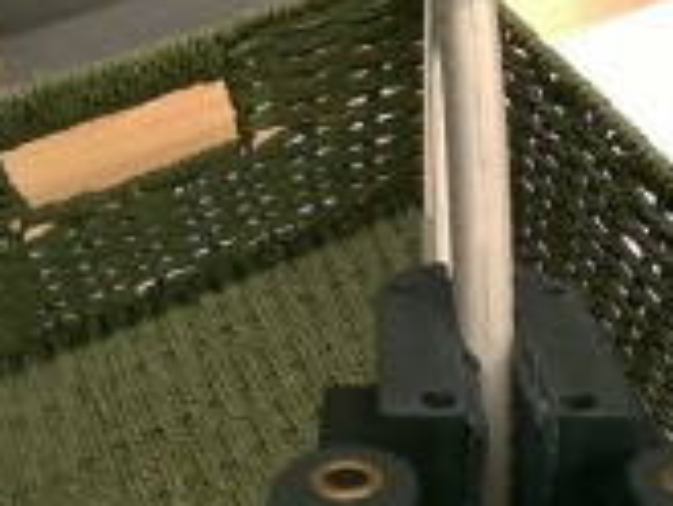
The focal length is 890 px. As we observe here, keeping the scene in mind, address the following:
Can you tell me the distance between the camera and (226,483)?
31.5 centimetres

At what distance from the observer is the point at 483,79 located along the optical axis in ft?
0.303

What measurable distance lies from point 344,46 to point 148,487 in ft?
0.579

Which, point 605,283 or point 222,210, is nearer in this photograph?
point 605,283

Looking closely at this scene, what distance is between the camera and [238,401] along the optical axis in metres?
0.336

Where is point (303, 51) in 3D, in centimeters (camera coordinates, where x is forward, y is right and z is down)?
(32.9, -1.1, -7.4)

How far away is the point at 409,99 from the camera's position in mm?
368

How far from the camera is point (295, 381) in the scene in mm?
341

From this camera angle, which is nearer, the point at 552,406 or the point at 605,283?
the point at 552,406

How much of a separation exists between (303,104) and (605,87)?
19.9cm

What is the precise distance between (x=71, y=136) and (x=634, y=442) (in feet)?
1.408

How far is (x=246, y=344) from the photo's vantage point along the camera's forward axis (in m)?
0.353

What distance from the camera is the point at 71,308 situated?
356mm

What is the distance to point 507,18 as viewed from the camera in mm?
298

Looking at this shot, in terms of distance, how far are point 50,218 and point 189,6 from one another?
1373mm

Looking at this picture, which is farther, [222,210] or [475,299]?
[222,210]

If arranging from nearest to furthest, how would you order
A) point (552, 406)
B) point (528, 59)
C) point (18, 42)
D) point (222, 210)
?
point (552, 406)
point (528, 59)
point (222, 210)
point (18, 42)

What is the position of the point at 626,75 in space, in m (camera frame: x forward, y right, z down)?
(0.471, 0.156, -0.095)

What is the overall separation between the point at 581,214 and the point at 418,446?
0.231 m

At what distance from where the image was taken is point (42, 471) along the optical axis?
0.323m

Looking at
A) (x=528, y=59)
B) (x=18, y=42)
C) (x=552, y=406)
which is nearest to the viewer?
(x=552, y=406)

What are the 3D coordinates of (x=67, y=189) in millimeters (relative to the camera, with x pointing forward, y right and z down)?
(441, -131, -30)

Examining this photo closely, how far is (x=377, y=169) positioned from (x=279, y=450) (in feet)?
0.432
